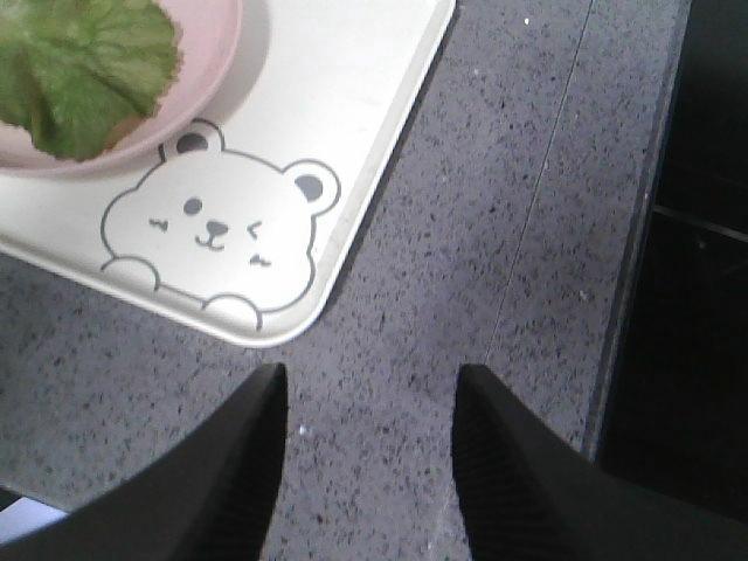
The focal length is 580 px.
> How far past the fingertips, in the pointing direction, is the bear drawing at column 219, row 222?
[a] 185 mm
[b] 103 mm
[a] 185 mm
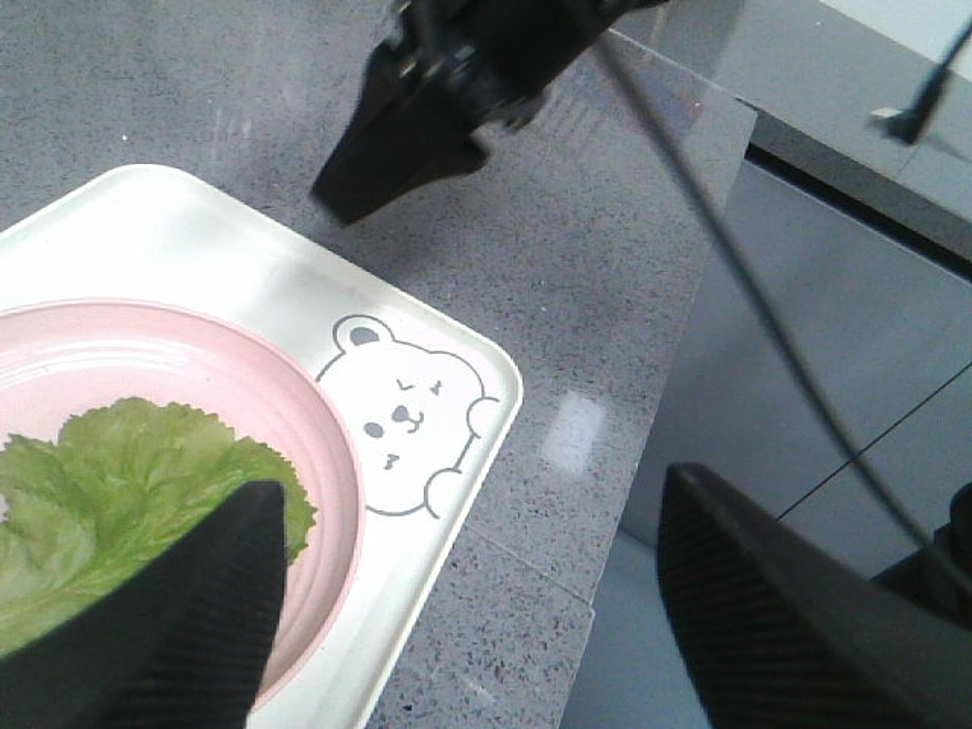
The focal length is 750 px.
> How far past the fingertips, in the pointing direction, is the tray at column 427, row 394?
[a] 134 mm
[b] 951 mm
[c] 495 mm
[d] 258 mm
[d] 258 mm
